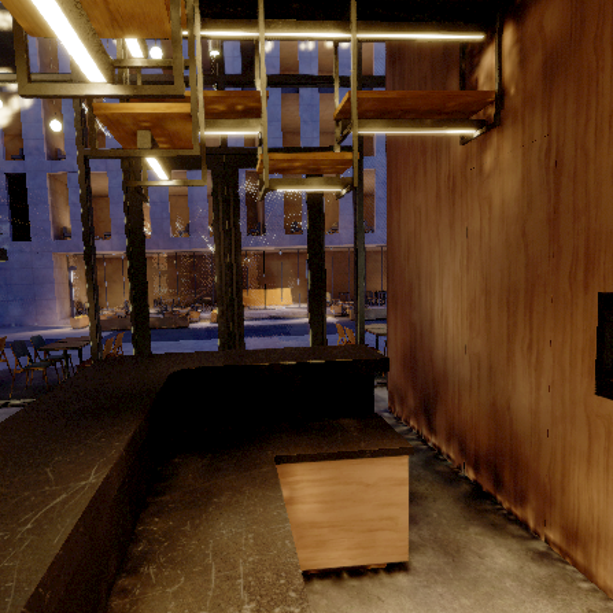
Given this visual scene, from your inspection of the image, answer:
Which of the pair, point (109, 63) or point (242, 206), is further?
point (242, 206)

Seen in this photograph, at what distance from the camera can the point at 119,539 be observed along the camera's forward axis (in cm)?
146

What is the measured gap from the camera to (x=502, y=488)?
11.2ft

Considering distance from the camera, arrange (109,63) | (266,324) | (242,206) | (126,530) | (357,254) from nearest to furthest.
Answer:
(109,63) < (126,530) < (357,254) < (266,324) < (242,206)

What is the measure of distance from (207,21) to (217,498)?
300 cm

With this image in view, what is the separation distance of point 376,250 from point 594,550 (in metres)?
29.6

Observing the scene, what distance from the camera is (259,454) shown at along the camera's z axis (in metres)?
2.42

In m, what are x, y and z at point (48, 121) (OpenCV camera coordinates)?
(-13.39, -9.56, 21.87)

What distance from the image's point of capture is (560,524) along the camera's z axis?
2.85 m

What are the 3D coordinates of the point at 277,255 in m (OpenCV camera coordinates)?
(-2.12, -3.48, 30.49)

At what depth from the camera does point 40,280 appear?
21434mm

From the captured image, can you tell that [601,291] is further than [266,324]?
No

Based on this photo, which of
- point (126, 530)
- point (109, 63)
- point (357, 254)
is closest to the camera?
point (109, 63)

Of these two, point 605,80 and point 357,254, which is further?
point 357,254

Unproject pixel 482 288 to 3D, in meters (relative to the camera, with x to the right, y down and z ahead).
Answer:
(1.37, -0.13, 3.62)

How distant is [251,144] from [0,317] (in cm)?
1857

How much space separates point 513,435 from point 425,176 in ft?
8.44

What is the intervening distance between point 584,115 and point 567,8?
66cm

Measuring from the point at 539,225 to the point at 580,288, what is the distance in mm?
527

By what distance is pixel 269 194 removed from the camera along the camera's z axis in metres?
23.3

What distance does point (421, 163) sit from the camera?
4.62 meters

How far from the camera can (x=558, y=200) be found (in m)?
2.80

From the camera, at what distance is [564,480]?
2.80m
